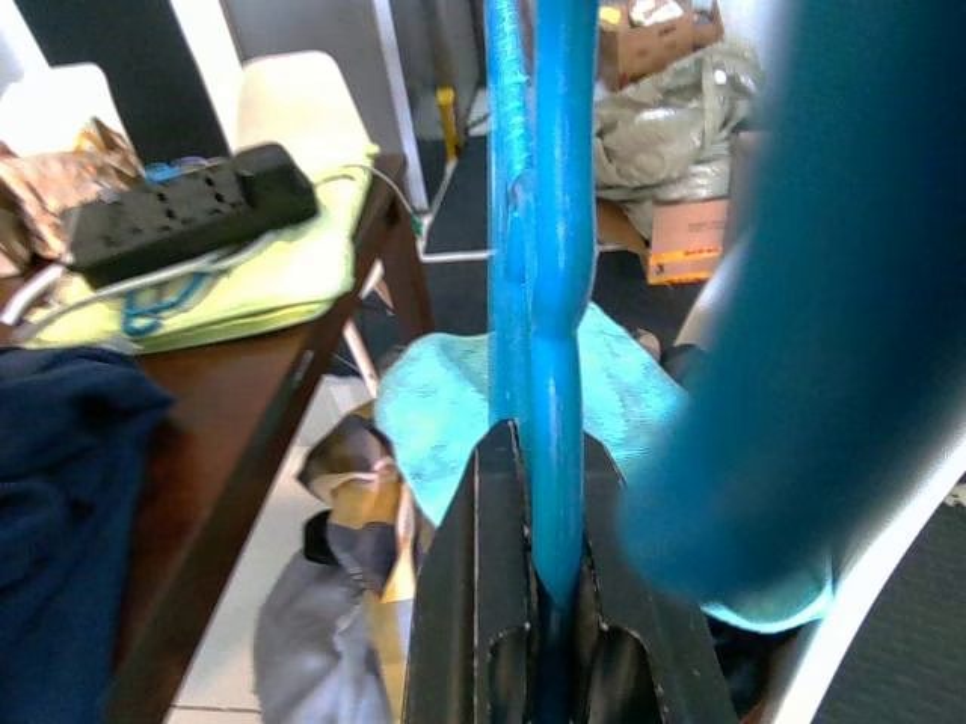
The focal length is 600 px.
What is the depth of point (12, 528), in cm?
27.5
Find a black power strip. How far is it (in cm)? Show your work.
Pixel: (145, 230)
Edges: (72, 253), (304, 176)
Span in pixels = sqrt((304 - 72)**2 + (253 - 176)**2) = 244 px
Physical span ~ 18.8 cm
Distance from the camera = focal length * physical span / span in pixels = 600 * 18.8 / 244 = 46.2 cm
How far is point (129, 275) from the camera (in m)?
0.480
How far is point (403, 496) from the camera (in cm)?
41.9
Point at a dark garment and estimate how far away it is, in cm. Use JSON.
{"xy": [82, 411], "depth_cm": 32.5}
